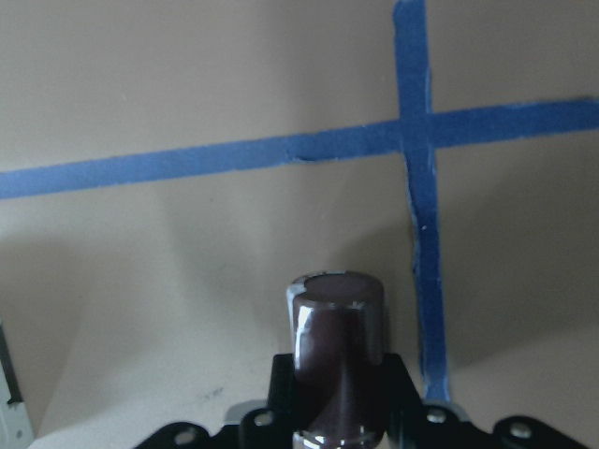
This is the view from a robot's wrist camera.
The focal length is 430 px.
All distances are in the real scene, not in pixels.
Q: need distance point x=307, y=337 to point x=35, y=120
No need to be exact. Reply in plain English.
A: Between point x=307, y=337 and point x=35, y=120, the distance is 5 inches.
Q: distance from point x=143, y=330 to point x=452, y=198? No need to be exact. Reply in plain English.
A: Straight-line distance, point x=143, y=330 to point x=452, y=198: 5 inches.
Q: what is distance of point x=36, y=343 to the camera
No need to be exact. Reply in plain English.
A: The range from the camera to point x=36, y=343 is 7 inches.
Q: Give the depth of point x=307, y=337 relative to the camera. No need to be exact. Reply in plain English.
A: The range from the camera to point x=307, y=337 is 5 inches.
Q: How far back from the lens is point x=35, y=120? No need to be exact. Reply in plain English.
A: Point x=35, y=120 has a depth from the camera of 6 inches.
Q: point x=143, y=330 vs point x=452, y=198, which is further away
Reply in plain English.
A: Of point x=143, y=330 and point x=452, y=198, the more distant from the viewpoint is point x=143, y=330.
